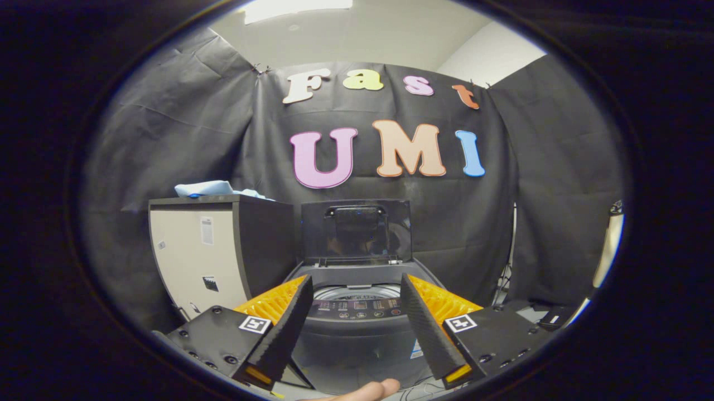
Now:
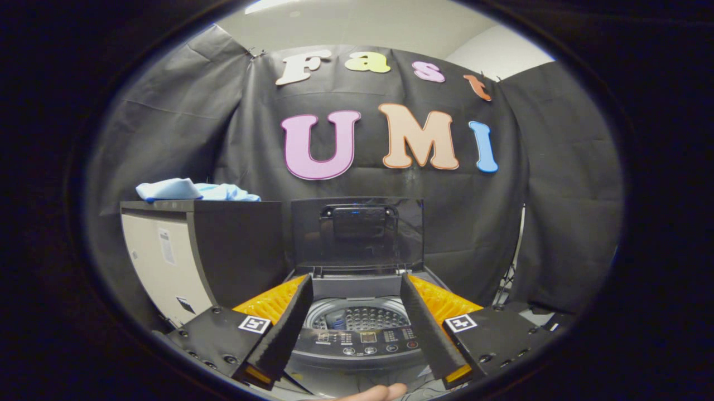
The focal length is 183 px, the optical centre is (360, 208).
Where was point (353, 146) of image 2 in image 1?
[352, 158]
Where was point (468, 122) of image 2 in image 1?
[454, 132]
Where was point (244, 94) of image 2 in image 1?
[254, 111]
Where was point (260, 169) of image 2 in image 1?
[272, 179]
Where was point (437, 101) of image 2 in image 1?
[425, 113]
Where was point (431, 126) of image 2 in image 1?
[419, 138]
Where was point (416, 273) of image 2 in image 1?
[408, 265]
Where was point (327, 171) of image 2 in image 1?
[330, 180]
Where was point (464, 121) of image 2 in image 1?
[451, 131]
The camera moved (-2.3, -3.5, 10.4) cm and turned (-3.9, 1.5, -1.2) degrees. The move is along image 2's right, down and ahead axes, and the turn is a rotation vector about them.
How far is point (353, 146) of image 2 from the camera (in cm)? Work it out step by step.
Match in image 1: (352, 158)
Lens distortion: too large to triangulate
Depth by eye ≈ 61.6 cm
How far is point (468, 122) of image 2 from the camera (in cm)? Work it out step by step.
Match in image 1: (454, 132)
Lens distortion: too large to triangulate
Depth by eye ≈ 64.9 cm
